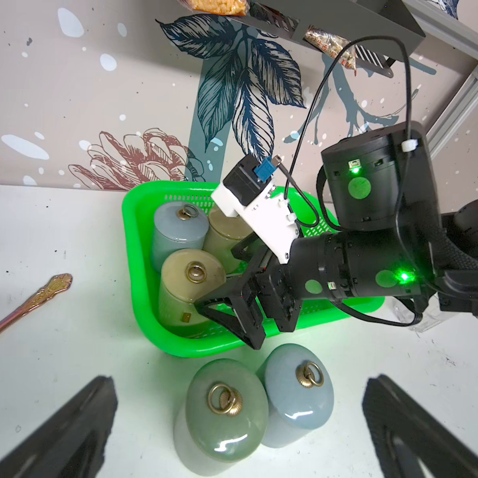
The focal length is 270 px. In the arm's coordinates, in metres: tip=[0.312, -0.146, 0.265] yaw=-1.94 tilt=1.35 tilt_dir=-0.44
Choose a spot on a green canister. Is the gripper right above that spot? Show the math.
Green canister: at (226, 407)
Where the gripper would land: below the image
Gap right in the image ≈ 0.036 m
Gap up in the image ≈ 0.048 m
Image right, in the arm's axes = (cos(yaw), sin(yaw)) = (cos(-1.94), sin(-1.94)) = (-0.361, -0.933)
Image up, in the arm's axes = (-sin(yaw), cos(yaw)) = (0.933, -0.361)
Move = gap right × image right + gap up × image up = 0.036 × (-0.361, -0.933) + 0.048 × (0.933, -0.361) = (0.032, -0.051) m
Target = tip + move = (0.312, -0.146) + (0.032, -0.051) = (0.344, -0.197) m
Distance to move = √(0.032² + (-0.051)²) = 0.060 m
Lined up (within 0.02 m)? 0.060 ≥ 0.02, so no
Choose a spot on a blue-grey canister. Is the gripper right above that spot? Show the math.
Blue-grey canister: at (298, 385)
Where the gripper would land: below the image
Gap right in the image ≈ 0.112 m
Gap up in the image ≈ 0.077 m
Image right, in the arm's axes = (cos(yaw), sin(yaw)) = (cos(-1.94), sin(-1.94)) = (-0.361, -0.933)
Image up, in the arm's axes = (-sin(yaw), cos(yaw)) = (0.933, -0.361)
Move = gap right × image right + gap up × image up = 0.112 × (-0.361, -0.933) + 0.077 × (0.933, -0.361) = (0.031, -0.132) m
Target = tip + move = (0.312, -0.146) + (0.031, -0.132) = (0.343, -0.278) m
Distance to move = √(0.031² + (-0.132)²) = 0.136 m
Lined up (within 0.02 m)? 0.136 ≥ 0.02, so no
